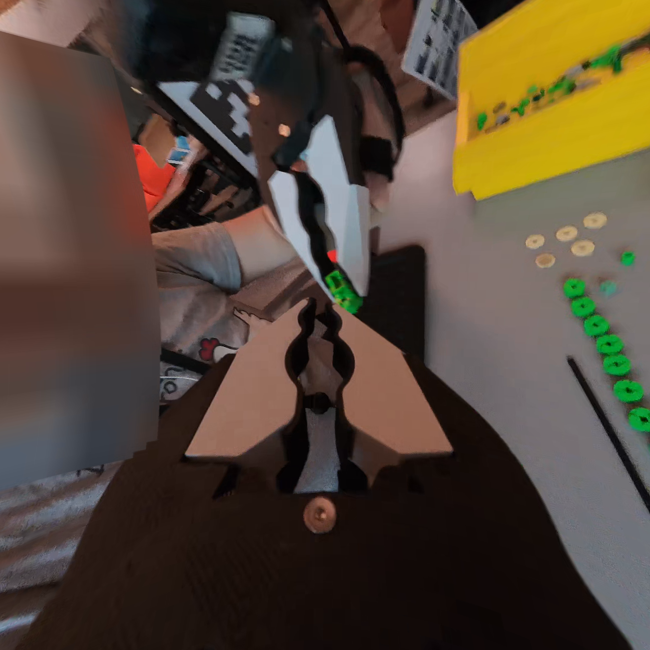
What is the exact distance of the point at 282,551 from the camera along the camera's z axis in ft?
0.15

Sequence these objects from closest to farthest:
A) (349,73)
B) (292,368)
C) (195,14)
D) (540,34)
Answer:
(292,368) → (195,14) → (349,73) → (540,34)

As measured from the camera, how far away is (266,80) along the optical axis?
6.88 inches

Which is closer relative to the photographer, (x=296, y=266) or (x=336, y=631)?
(x=336, y=631)

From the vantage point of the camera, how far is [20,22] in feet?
13.23

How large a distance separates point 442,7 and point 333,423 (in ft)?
5.15

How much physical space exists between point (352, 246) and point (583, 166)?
0.35 meters

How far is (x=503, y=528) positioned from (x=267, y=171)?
0.726 feet

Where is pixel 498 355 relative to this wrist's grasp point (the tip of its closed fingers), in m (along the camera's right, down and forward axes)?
(0.189, 0.046, 0.141)

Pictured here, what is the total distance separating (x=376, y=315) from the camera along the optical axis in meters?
0.39

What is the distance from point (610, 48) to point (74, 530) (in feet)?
2.60

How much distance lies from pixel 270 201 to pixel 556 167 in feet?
1.13

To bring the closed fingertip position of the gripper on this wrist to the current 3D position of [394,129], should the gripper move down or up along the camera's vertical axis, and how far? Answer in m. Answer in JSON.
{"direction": "up", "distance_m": 0.126}

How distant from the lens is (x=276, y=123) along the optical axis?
0.577 feet

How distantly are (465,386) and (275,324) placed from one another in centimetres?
26.8

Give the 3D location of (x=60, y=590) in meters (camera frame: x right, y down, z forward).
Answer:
(-0.043, 0.043, 0.045)

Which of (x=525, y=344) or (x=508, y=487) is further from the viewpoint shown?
(x=525, y=344)

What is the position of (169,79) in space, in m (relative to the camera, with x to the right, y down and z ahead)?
(-0.083, -0.131, 0.145)

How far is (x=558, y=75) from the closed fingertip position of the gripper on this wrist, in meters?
0.53

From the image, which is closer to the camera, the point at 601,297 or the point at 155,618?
the point at 155,618

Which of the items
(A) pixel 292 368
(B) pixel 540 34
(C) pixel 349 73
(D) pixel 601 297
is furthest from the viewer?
(B) pixel 540 34

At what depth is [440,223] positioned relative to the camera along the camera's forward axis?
41.3 centimetres

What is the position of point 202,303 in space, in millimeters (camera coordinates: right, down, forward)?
(-175, -30, 388)

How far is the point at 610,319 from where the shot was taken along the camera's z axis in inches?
9.85

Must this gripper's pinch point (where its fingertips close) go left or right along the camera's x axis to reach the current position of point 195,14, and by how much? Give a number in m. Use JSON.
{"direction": "left", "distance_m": 0.057}

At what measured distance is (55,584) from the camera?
219 millimetres

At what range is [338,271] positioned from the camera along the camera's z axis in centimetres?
17.4
